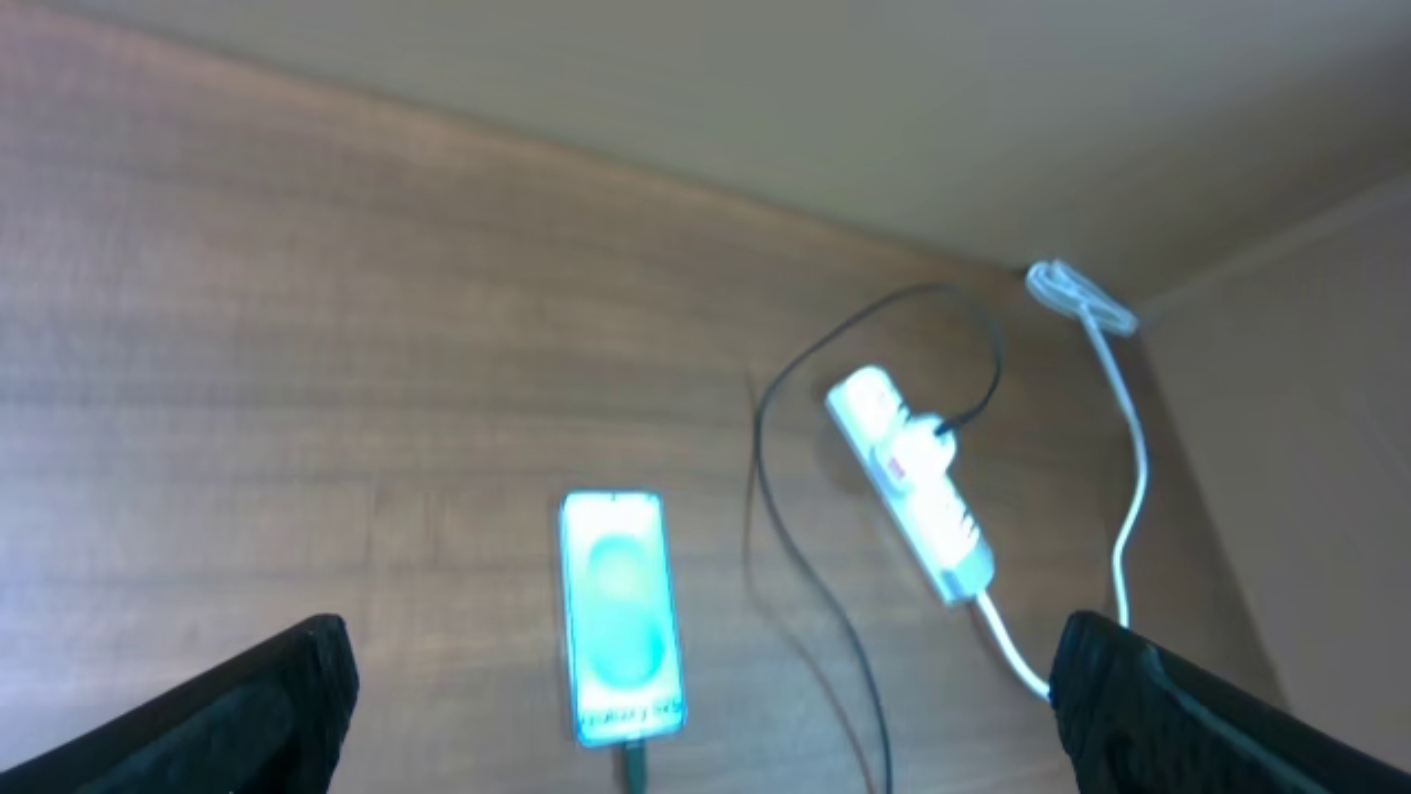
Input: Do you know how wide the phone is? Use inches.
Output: 2.7 inches
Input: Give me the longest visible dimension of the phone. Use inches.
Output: 5.9 inches
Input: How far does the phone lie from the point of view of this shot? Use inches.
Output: 17.4 inches
